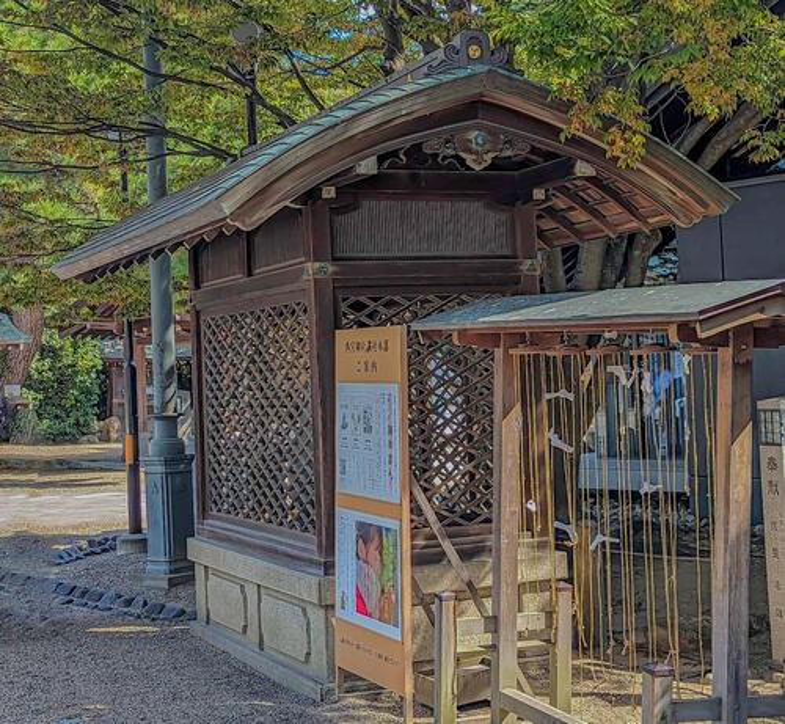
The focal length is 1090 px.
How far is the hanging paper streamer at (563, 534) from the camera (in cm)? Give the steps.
Edges: (562, 521), (563, 544)
Real span ≈ 14.6 cm
Apparent span = √((563 - 562)² + (544 - 521)²) = 23 px
Distance = focal length × real span / apparent span = 1090 × 14.6 / 23 = 691.9 cm
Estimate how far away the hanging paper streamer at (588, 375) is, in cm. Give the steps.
Edges: (594, 357), (581, 388)
Real span ≈ 18.1 cm
Apparent span = √((594 - 581)² + (388 - 357)²) = 34 px
Distance = focal length × real span / apparent span = 1090 × 18.1 / 34 = 580.3 cm
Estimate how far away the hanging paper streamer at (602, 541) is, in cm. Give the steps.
Edges: (589, 545), (619, 539)
Real span ≈ 18.9 cm
Apparent span = √((619 - 589)² + (545 - 539)²) = 31 px
Distance = focal length × real span / apparent span = 1090 × 18.9 / 31 = 664.5 cm
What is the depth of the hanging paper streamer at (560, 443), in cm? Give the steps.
Edges: (548, 432), (572, 454)
Real span ≈ 19.4 cm
Apparent span = √((572 - 548)² + (454 - 432)²) = 33 px
Distance = focal length × real span / apparent span = 1090 × 19.4 / 33 = 640.8 cm
